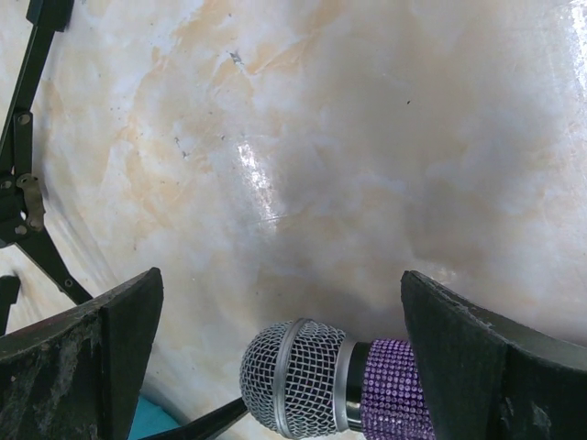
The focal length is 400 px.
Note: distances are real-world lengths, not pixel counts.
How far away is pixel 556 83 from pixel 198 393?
25.2 cm

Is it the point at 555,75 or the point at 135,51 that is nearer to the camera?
the point at 555,75

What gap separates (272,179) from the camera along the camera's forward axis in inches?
6.89

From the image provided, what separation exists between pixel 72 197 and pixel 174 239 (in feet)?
0.244

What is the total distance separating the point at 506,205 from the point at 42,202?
24.9cm

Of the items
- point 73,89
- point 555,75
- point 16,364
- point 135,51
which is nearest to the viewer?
point 16,364

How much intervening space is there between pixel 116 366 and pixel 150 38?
0.453 feet

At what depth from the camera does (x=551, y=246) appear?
13.9cm

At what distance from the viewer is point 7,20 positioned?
203mm

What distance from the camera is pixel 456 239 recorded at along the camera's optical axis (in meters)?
0.152

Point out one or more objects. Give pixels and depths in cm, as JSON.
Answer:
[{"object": "grille", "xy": [297, 376], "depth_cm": 15.5}]

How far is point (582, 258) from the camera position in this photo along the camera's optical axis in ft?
0.449

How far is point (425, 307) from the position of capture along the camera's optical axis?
123 millimetres

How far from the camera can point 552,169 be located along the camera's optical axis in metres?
0.131

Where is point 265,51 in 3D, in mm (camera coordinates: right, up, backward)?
(-11, 66, -155)

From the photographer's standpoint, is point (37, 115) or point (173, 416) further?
point (173, 416)

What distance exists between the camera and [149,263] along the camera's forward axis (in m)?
0.229

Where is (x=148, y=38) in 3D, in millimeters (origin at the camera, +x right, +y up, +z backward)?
(-64, 80, -174)
